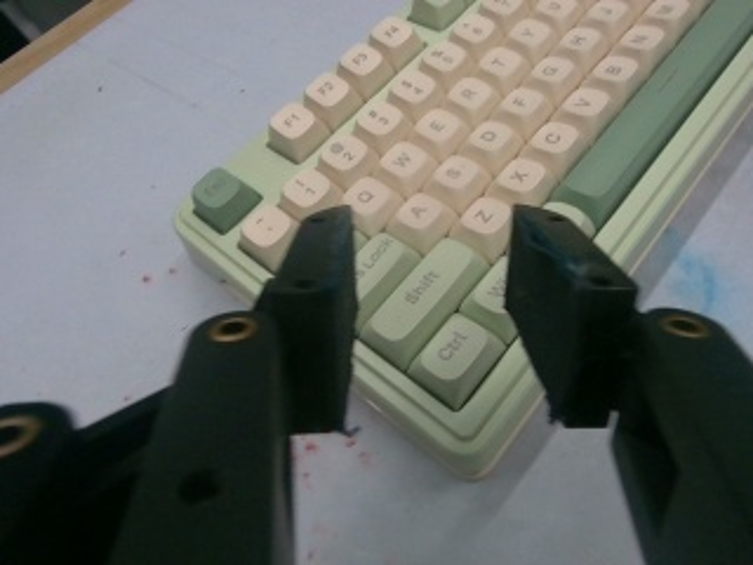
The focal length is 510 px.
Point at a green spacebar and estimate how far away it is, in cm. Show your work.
Position in the image: (594, 189)
Opposite edges: (643, 86), (682, 116)
Size in the image = √((682 − 643)² + (116 − 86)²) = 49 px
True size ≈ 1.6 cm
Depth = focal length × true size ÷ size in the image = 510 × 1.6 ÷ 49 = 16.7 cm
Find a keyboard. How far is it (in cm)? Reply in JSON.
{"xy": [558, 104], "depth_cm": 18.0}
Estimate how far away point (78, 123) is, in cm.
29.3
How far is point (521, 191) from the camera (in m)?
0.16
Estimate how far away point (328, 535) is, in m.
0.15
